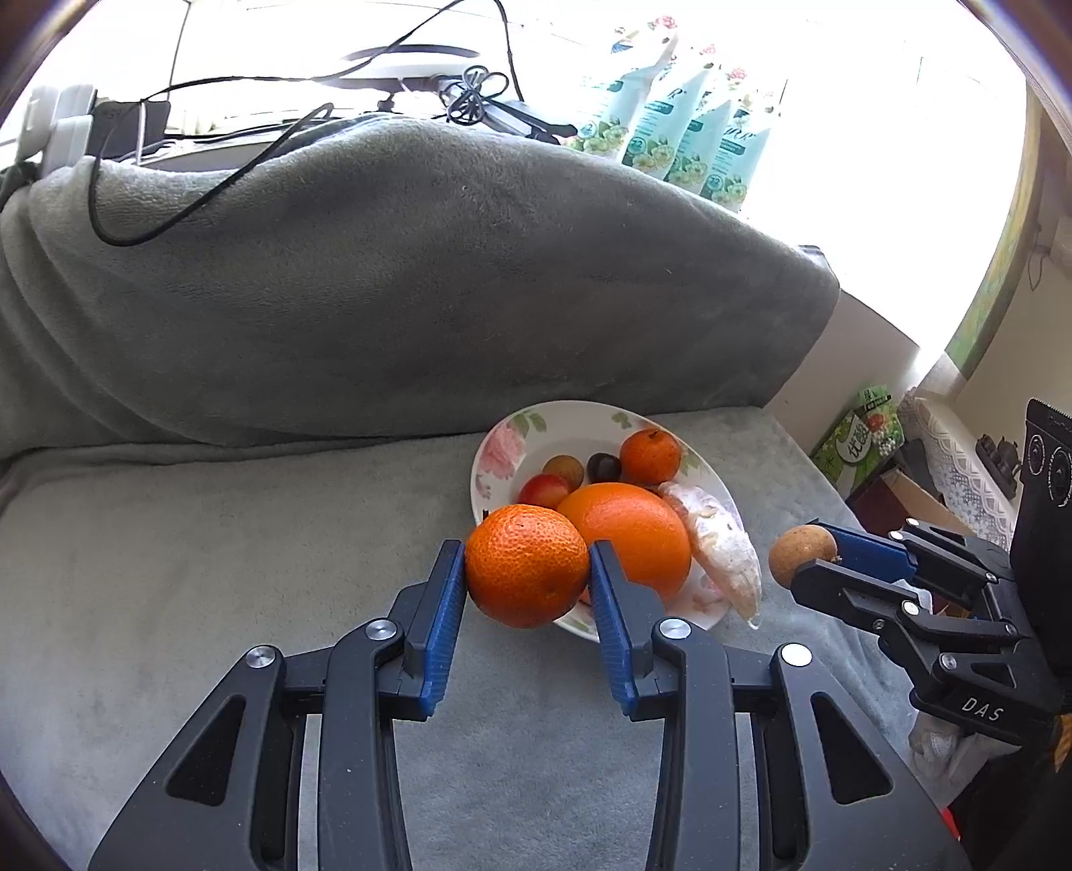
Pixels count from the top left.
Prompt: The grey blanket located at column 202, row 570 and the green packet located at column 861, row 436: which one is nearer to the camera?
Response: The grey blanket.

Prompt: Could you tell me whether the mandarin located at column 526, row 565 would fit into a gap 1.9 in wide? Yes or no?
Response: Yes.

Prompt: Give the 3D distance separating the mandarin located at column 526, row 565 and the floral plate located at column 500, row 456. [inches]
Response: About 5.7 in.

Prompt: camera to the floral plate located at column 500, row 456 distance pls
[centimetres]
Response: About 24.4 cm.

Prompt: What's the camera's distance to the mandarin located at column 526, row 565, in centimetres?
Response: About 10.2 cm.

